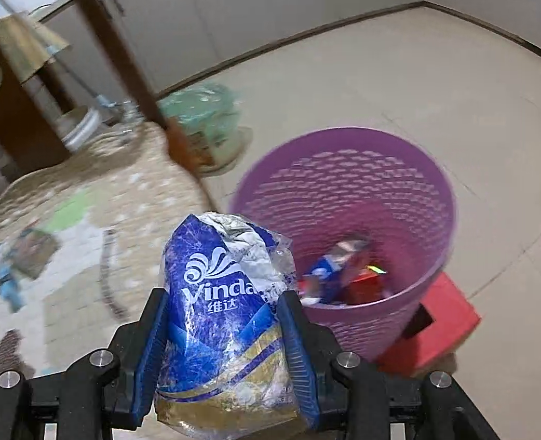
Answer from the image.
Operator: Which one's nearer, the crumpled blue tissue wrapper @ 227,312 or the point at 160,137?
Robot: the crumpled blue tissue wrapper @ 227,312
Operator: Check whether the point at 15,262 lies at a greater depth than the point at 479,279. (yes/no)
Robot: no
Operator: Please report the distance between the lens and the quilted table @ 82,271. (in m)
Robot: 0.282 metres
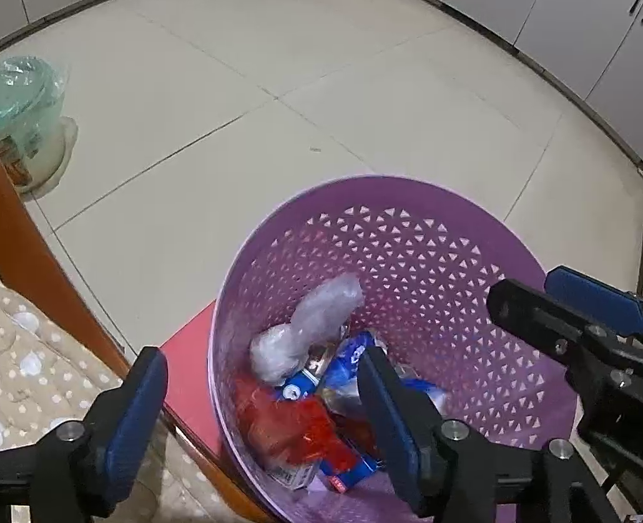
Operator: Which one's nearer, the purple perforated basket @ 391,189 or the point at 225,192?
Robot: the purple perforated basket @ 391,189
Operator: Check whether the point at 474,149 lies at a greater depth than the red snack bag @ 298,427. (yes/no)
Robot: yes
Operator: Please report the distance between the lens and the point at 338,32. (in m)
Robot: 1.138 metres
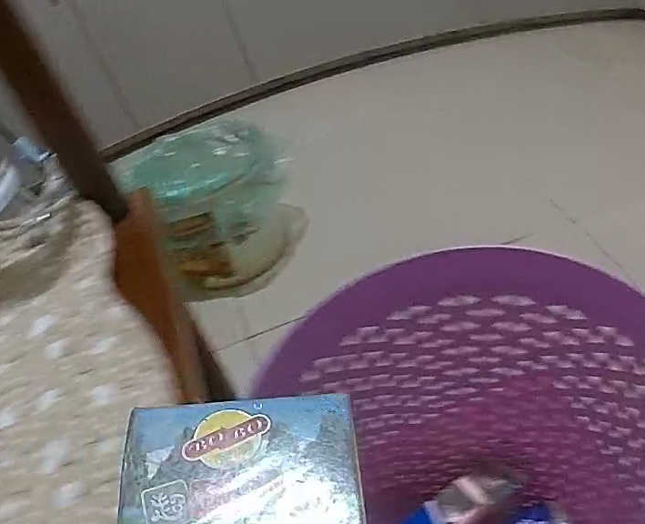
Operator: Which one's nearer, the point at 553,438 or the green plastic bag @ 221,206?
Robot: the point at 553,438
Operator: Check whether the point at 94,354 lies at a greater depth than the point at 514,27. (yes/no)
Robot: no
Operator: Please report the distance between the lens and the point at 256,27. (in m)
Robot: 1.497 metres
